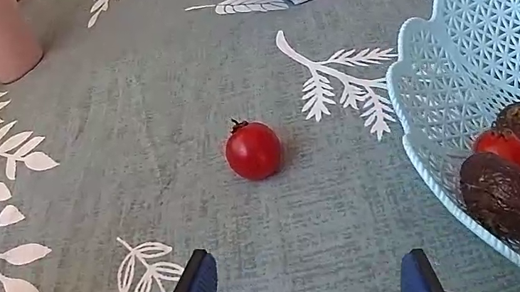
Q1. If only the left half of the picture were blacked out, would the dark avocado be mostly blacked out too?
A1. no

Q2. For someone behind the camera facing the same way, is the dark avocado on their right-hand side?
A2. yes

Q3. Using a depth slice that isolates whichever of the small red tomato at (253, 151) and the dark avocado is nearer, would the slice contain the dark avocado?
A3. yes

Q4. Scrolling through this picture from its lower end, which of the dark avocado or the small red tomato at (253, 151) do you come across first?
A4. the dark avocado

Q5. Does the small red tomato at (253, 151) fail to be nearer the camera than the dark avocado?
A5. yes

